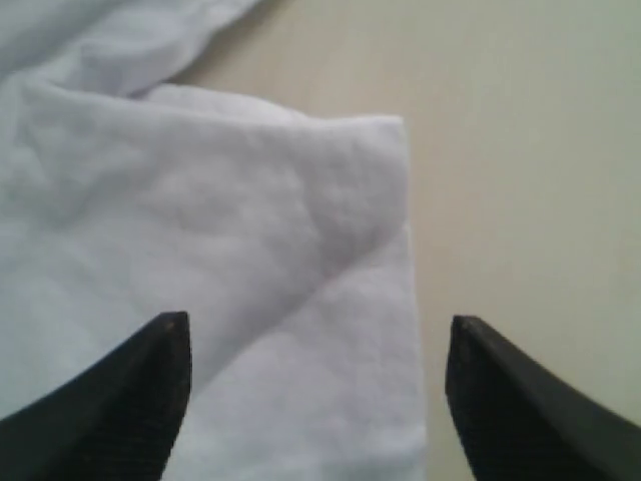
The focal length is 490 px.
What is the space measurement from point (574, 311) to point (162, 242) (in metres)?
0.142

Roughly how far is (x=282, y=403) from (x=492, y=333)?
97 millimetres

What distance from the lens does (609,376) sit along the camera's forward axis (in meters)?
0.169

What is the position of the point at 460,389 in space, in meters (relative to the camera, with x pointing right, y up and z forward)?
(0.031, -0.038, 0.110)

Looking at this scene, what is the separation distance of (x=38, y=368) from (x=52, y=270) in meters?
0.036

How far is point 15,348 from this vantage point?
177mm

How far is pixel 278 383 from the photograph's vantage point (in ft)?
0.579

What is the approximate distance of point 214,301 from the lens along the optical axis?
0.169m

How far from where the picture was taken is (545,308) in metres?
0.168

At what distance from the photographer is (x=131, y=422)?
0.086 metres

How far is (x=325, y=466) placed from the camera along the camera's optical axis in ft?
0.581

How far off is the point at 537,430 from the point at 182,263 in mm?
125

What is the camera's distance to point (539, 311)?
16.8 cm

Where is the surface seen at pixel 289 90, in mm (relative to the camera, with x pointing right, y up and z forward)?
(-10, 43, 165)
